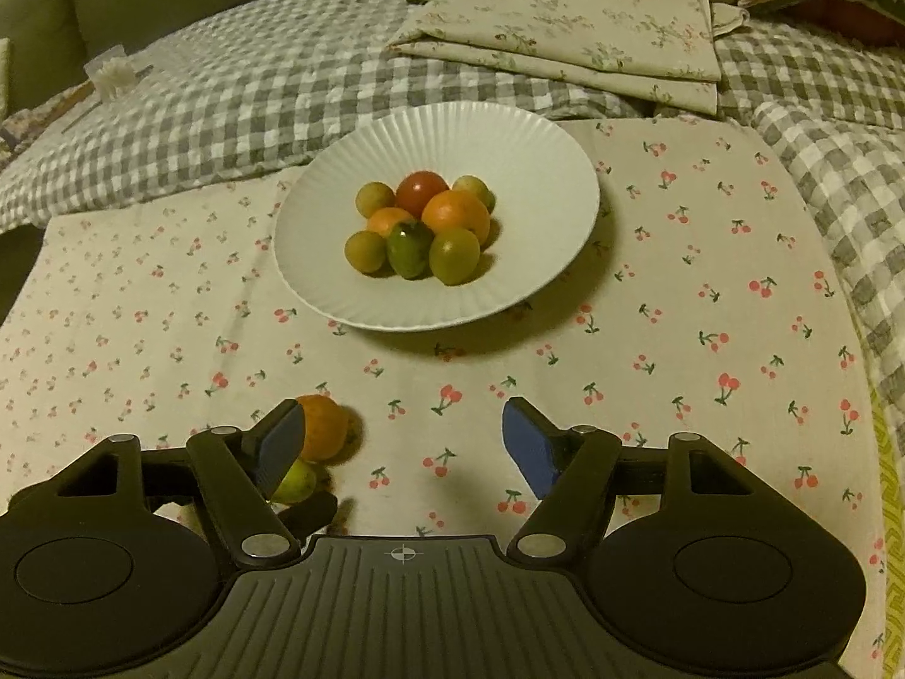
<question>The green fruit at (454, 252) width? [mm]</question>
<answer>Roughly 29 millimeters</answer>
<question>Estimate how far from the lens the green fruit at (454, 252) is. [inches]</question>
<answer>Roughly 10.3 inches</answer>
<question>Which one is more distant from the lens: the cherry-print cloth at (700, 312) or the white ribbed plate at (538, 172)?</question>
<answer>The white ribbed plate</answer>
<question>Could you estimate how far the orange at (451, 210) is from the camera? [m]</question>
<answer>Roughly 0.280 meters</answer>
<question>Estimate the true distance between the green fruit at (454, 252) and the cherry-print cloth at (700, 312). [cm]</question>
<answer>Roughly 14.8 centimeters</answer>
